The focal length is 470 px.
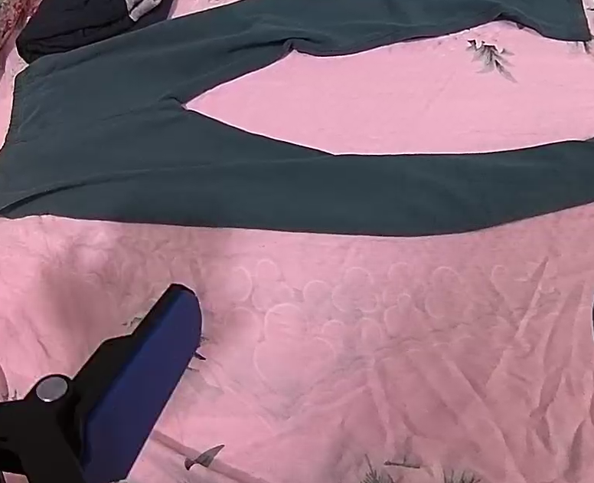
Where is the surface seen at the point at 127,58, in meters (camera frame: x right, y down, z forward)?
(-0.208, -0.200, 0.498)

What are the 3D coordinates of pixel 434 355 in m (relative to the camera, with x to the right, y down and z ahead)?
(0.092, 0.082, 0.314)

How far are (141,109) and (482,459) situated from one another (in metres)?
0.45

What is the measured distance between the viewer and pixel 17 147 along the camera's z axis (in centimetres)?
48.4

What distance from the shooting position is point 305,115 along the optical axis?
17.18 inches

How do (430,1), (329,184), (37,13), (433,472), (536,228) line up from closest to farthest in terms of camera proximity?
(433,472)
(536,228)
(329,184)
(430,1)
(37,13)

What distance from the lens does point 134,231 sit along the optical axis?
41.5cm

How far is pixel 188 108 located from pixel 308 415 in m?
0.32

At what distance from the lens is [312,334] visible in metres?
0.34

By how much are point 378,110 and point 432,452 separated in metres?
0.30

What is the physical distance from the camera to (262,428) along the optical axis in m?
0.31

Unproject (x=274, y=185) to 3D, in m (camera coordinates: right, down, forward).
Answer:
(-0.020, -0.047, 0.405)

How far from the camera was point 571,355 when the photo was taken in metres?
0.29

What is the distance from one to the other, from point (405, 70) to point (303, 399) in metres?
0.32

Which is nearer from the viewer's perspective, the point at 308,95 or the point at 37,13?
the point at 308,95

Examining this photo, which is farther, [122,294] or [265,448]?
[122,294]

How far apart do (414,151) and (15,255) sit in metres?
0.41

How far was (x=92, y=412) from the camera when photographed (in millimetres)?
76

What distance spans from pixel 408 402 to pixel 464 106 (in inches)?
10.71

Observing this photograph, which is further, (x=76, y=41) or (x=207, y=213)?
(x=76, y=41)

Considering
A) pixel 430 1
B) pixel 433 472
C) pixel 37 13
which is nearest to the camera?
pixel 433 472

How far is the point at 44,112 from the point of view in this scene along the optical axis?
1.644 ft

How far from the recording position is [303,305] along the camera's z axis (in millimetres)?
354
